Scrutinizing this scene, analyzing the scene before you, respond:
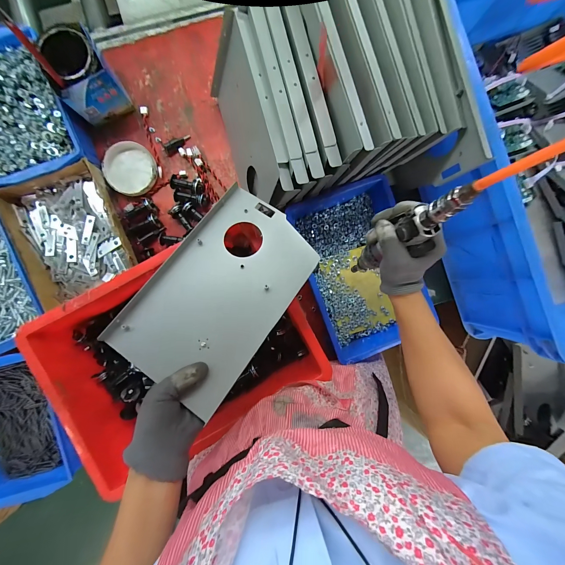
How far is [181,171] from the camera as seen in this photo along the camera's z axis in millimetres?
533

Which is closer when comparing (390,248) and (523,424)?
(390,248)

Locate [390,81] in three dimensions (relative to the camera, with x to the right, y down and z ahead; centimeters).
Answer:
(14.6, -27.1, 34.7)

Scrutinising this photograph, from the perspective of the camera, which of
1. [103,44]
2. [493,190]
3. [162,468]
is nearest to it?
[162,468]

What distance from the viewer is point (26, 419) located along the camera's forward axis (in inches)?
20.45

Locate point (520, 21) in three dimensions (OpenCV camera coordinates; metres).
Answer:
(0.455, -0.500, 0.493)

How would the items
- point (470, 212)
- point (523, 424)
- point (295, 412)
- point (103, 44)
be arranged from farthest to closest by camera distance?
point (523, 424) > point (103, 44) > point (470, 212) > point (295, 412)

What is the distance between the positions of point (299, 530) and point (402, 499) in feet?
0.22

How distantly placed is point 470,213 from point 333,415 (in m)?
0.41

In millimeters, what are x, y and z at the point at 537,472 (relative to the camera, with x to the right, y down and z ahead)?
(210, 156, 212)

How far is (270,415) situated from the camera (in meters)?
0.35

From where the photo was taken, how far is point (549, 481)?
0.20 m

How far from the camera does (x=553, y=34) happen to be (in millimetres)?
510

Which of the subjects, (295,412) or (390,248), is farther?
(295,412)

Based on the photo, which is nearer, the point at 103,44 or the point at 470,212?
the point at 470,212

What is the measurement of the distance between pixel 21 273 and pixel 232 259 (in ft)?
1.41

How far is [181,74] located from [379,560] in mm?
756

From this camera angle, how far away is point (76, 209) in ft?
1.67

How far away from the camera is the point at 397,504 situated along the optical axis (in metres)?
0.16

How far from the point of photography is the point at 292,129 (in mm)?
374

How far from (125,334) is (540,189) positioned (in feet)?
2.61

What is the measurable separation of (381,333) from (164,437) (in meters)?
0.41

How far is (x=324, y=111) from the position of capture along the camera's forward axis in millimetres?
370
